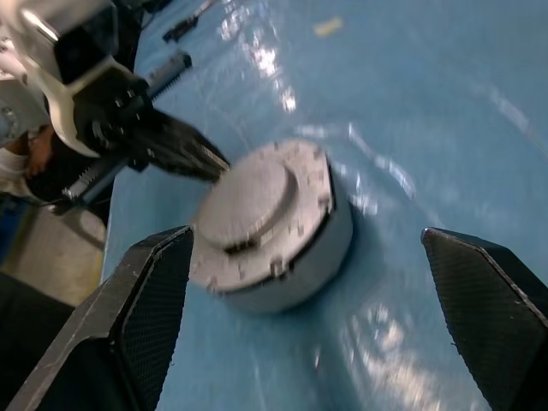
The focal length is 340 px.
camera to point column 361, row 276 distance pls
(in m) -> ~0.160 m
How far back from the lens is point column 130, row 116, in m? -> ~0.202 m
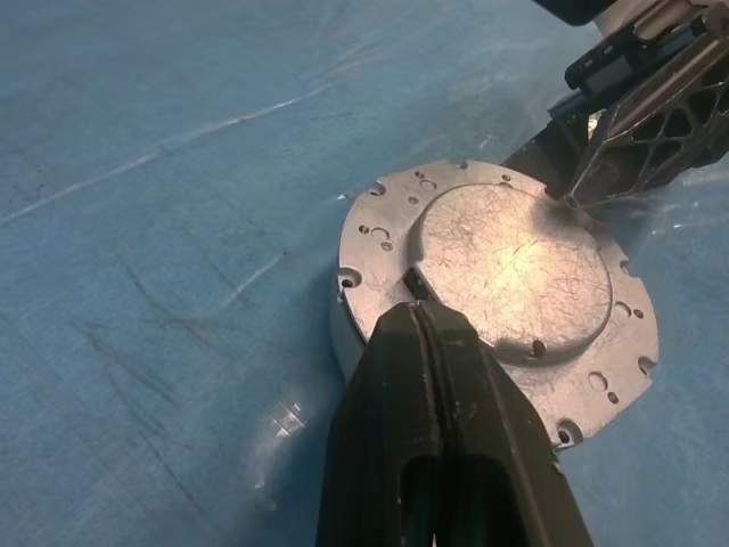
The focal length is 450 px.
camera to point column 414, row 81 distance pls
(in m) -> ~0.238 m
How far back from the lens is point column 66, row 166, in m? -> ~0.170 m
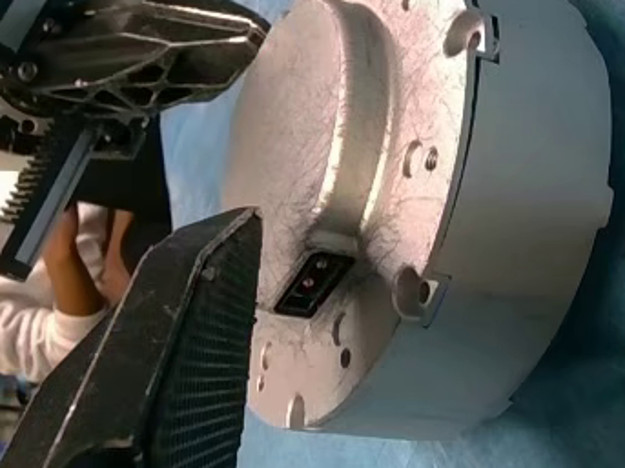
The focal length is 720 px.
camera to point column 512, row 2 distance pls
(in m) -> ~0.101 m
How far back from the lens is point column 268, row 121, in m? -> ~0.133 m
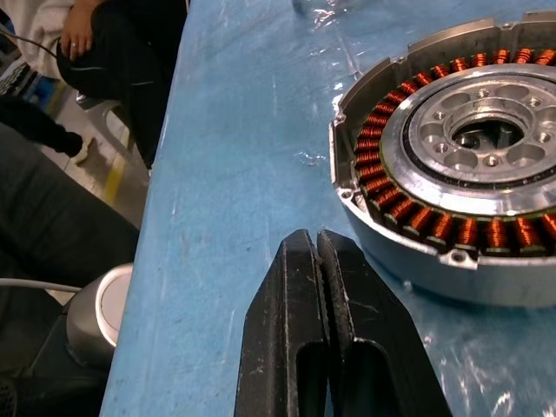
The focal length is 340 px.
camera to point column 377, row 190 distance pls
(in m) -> ~0.113 m
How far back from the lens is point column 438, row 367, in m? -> ~0.099 m
